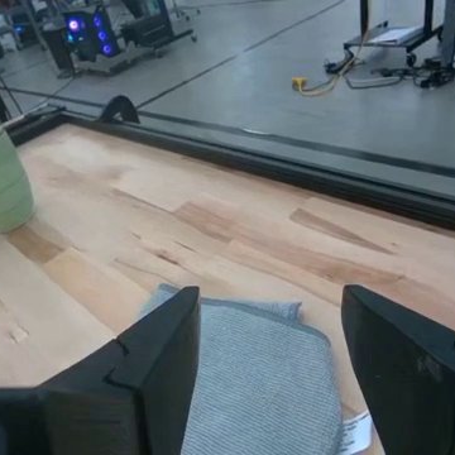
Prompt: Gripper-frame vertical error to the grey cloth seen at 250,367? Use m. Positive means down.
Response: 0.112

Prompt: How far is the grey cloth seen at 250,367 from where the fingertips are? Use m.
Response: 0.156

